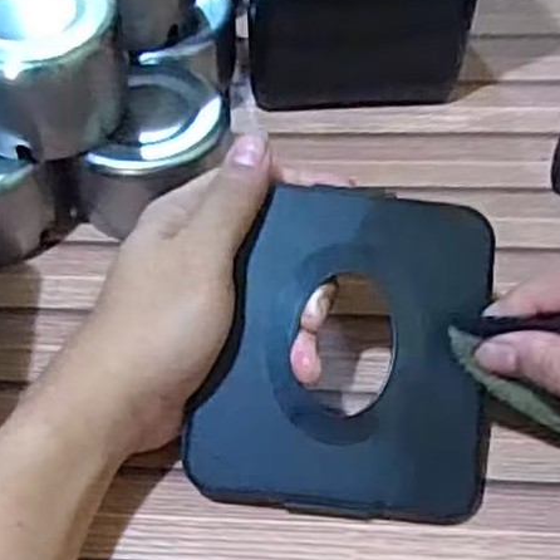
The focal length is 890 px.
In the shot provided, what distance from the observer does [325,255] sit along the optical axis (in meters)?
0.362

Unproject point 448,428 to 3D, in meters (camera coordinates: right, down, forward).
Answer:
(0.065, 0.059, 0.351)

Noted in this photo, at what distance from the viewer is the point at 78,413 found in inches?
12.34

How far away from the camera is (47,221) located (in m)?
0.440

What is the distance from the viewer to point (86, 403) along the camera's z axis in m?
0.316

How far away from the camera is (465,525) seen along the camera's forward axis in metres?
0.353

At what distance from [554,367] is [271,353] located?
0.337 ft

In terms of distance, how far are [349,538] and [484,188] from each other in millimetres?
212

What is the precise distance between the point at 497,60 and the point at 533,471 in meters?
0.275

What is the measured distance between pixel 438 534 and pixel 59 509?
0.493 ft

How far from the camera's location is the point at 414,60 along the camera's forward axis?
50.0cm

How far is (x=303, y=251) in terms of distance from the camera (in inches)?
14.19

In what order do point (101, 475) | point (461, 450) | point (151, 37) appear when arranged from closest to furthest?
point (101, 475) → point (461, 450) → point (151, 37)

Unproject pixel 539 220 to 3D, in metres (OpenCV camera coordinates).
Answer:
(0.126, -0.027, 0.460)

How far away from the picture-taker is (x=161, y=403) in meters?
0.333

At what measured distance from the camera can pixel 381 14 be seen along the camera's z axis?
1.587 feet

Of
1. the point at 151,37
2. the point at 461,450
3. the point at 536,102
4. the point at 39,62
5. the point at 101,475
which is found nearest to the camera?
the point at 101,475

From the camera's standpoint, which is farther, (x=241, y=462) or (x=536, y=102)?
(x=536, y=102)

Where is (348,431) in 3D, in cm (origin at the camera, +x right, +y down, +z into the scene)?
(2.7, 6.0, 34.8)

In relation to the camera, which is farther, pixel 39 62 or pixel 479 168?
pixel 479 168

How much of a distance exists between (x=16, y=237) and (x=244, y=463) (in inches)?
6.92

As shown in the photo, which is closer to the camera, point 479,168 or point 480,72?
point 479,168

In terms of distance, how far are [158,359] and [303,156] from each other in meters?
0.190
